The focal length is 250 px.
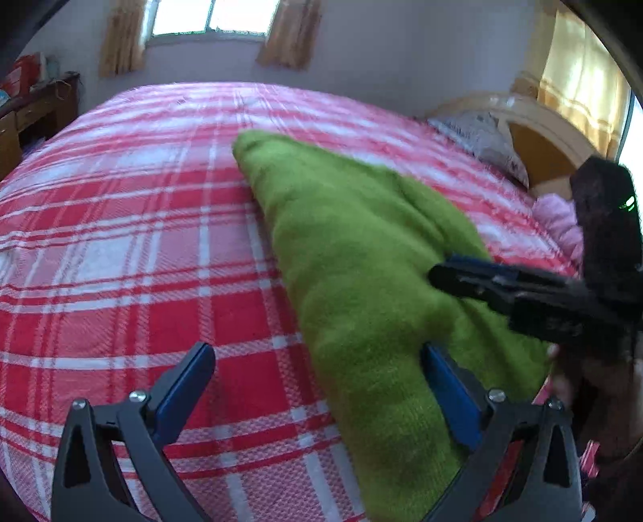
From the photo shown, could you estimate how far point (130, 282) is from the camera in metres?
0.12

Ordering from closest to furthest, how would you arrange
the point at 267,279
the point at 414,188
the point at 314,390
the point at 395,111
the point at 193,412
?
the point at 193,412 < the point at 314,390 < the point at 267,279 < the point at 414,188 < the point at 395,111

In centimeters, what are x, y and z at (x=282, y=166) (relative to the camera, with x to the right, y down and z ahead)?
(-2.3, -7.7, 16.5)

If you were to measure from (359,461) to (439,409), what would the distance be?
0.04 metres

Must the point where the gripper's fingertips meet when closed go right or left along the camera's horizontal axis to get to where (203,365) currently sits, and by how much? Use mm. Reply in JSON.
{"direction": "left", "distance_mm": 49}

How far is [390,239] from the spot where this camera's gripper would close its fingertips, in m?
0.07

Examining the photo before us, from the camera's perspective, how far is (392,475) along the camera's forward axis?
6.8 centimetres

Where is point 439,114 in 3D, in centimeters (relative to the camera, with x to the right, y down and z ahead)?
(88.0, -111.3, 129.4)

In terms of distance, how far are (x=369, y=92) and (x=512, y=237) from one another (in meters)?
1.94

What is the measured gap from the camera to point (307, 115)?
493mm

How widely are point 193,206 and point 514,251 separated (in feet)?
1.44

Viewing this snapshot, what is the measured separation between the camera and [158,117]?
0.34 m

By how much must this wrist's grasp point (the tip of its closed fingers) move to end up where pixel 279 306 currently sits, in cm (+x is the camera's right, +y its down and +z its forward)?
(-2.0, -1.5, 1.4)

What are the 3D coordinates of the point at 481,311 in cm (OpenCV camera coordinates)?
(11.3, 2.6, 13.7)

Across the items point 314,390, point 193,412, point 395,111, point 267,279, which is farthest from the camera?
point 395,111

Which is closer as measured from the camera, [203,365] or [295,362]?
[203,365]

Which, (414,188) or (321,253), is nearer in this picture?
(321,253)

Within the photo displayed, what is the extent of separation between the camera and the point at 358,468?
80mm

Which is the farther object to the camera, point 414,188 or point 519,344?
point 414,188

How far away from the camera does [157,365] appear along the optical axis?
0.327ft

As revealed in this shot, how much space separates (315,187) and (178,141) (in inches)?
10.32

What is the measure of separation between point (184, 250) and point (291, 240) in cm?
8.1

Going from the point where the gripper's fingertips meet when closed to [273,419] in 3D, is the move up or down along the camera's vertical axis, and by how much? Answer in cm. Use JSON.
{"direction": "down", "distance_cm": 3.4}

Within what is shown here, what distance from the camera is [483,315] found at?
0.13m

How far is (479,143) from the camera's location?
0.84 m

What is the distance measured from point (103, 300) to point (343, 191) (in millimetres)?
173

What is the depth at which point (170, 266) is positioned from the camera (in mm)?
141
